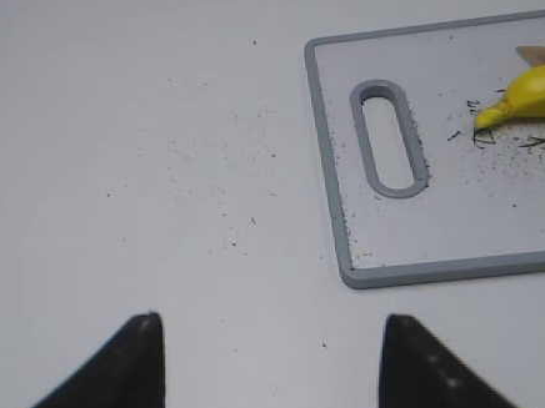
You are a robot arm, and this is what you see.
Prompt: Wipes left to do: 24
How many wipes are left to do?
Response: 24 wipes

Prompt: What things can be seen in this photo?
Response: A white surface with dark specks, a cutting board with a grey rim, a yellow object on it, and two dark gripper fingers.

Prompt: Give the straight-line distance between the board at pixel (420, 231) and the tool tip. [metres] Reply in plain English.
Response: Right now, the board at pixel (420, 231) is 0.278 m from the gripper tips.

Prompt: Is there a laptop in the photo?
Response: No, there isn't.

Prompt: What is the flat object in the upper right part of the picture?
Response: It is a light cutting board with a grey rim and a slot-shaped handle hole.

